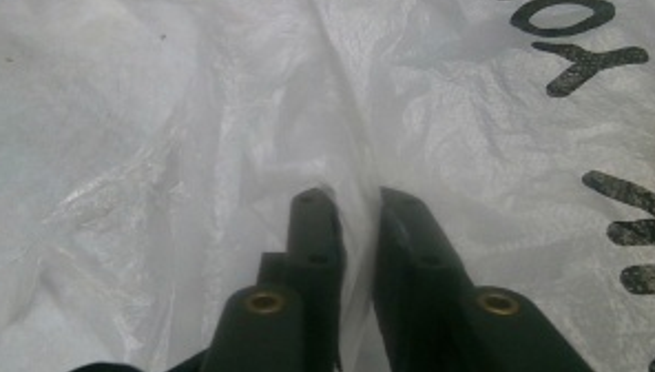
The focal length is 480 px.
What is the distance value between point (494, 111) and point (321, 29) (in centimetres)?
7.0

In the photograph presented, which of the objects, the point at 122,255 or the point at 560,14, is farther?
the point at 560,14

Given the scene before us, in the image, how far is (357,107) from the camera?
0.156m

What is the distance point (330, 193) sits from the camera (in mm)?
126

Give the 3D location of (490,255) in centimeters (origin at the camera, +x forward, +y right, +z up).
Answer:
(11.0, 3.7, -1.6)

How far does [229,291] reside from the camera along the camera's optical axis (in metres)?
0.105

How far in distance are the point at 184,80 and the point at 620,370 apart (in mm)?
149

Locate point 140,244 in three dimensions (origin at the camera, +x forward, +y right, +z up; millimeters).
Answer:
(124, -49, -15)

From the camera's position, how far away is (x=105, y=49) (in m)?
0.178

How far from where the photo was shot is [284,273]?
82 mm

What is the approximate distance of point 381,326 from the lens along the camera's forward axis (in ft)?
0.292

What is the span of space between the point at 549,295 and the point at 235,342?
0.070 m

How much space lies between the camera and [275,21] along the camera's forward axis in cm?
18.6

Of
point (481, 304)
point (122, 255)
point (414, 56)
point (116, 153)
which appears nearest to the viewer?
point (481, 304)

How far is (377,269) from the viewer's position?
0.098 meters

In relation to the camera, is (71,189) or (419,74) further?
(419,74)

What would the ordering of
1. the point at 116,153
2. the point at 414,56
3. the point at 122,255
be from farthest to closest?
the point at 414,56 > the point at 116,153 > the point at 122,255

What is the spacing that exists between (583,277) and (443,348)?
0.154ft

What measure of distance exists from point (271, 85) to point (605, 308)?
0.387 feet

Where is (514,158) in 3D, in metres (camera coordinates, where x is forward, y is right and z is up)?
(0.137, 0.052, 0.008)

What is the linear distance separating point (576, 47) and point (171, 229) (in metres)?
0.150

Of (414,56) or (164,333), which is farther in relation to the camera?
(414,56)

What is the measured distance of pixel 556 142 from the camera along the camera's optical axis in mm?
142
